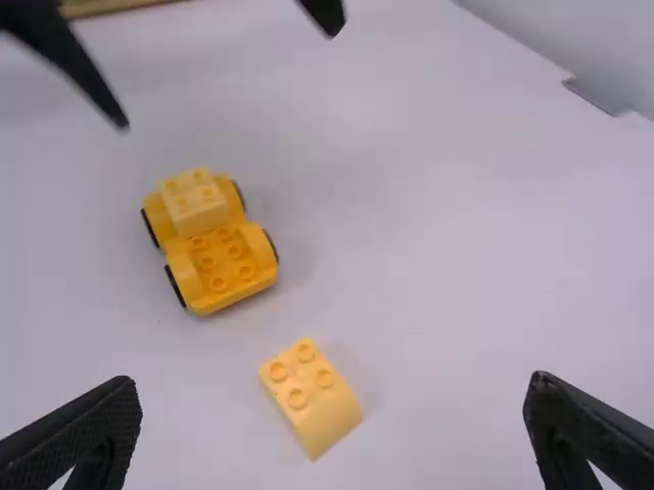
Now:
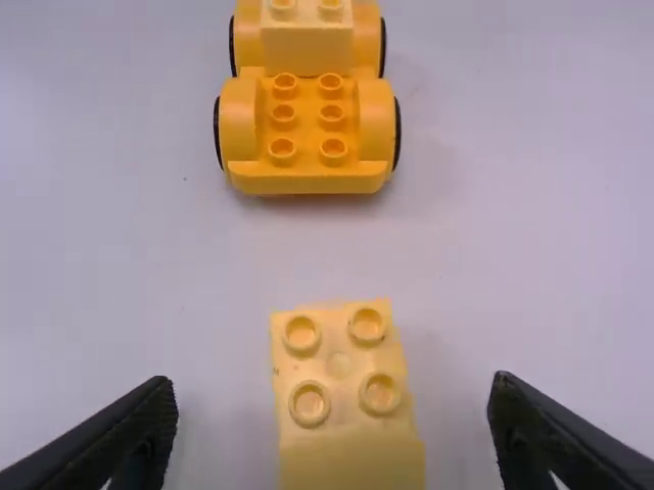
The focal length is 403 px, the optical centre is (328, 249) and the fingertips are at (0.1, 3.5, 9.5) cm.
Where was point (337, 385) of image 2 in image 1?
[304, 384]
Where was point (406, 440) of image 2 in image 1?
[345, 393]
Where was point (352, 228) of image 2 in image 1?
[270, 307]
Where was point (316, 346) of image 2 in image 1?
[286, 373]
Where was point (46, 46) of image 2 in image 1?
out of view
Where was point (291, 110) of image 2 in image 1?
[211, 259]
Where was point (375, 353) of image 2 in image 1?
[314, 363]
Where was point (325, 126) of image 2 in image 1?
[234, 260]
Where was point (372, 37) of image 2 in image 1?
[233, 196]
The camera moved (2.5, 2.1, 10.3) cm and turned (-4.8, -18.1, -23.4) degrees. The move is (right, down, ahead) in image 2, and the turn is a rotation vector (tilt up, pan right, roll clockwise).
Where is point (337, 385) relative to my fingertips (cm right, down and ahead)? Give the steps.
Match in image 1: (304, 384)
Lens distortion: small
With the camera's turn undone = (304, 384) rotated by (4.8, 18.1, 23.4) degrees = (384, 355)
Shift in x = 384 - 337 = 47 px
Pixels from centre = 384 - 328 = 56 px
Depth = (focal length * move right - pixels from centre * move ahead) / shift = (403 * 2.5 - 56 * 10.3) / 47 = (1007.5 - 576.8) / 47 = 430.7 / 47 = 9.2 cm
Right of the camera = (x - centre x) * depth / focal length = (337 - 328) * 9.2 / 403 = 0.2 cm
Down from the camera = (y - centre y) * depth / focal length = (385 - 249) * 9.2 / 403 = 3.1 cm
Offset = (right, down, depth) - fingertips = (0.2, 3.1, 9.2) - (0.1, 3.5, 9.5) = (0.1, -0.4, -0.3) cm
Between the fingers? yes
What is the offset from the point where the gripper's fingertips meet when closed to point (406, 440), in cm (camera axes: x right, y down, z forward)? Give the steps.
Match in image 1: (345, 393)
Lens distortion: small
With the camera's turn undone = (345, 393) rotated by (4.8, 18.1, 23.4) degrees = (418, 383)
Shift in y = 383 - 440 = -57 px
Pixels from centre = 383 - 249 = 134 px
Depth = (focal length * move down - pixels from centre * move ahead) / shift = (403 * 2.1 - 134 * 10.3) / (-57) = (846.3 - 1380.2) / (-57) = -533.9 / (-57) = 9.4 cm
Right of the camera = (x - centre x) * depth / focal length = (406 - 328) * 9.4 / 403 = 1.8 cm
Down from the camera = (y - centre y) * depth / focal length = (440 - 249) * 9.4 / 403 = 4.5 cm
Offset = (right, down, depth) - fingertips = (1.8, 4.5, 9.4) - (0.1, 3.5, 9.5) = (1.7, 1.0, -0.1) cm
Between the fingers? yes
